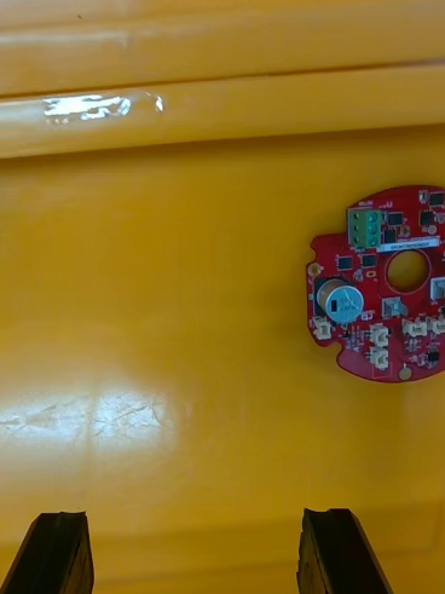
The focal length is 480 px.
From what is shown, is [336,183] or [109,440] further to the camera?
[109,440]

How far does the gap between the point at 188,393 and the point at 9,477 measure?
112 millimetres

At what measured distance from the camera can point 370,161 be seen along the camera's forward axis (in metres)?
0.201

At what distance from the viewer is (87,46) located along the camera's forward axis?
0.384 feet

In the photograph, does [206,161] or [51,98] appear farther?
[206,161]

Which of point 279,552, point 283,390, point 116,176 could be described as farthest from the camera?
point 279,552

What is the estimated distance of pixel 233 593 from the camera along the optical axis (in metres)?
0.291

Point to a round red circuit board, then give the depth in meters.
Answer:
(405, 283), 0.218 meters

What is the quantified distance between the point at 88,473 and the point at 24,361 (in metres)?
0.077

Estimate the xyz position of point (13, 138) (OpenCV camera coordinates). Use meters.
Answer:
(-0.056, -0.042, 0.124)

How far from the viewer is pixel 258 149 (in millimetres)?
194

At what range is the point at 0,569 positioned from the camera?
28.1cm

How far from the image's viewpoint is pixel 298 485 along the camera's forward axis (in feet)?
0.903

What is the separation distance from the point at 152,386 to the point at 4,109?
0.494ft

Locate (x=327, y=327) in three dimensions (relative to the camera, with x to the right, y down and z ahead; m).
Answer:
(0.046, 0.013, 0.211)

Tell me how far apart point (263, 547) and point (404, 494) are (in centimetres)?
9.2

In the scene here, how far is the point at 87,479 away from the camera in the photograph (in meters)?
0.258

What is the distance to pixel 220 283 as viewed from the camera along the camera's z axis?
0.217 meters
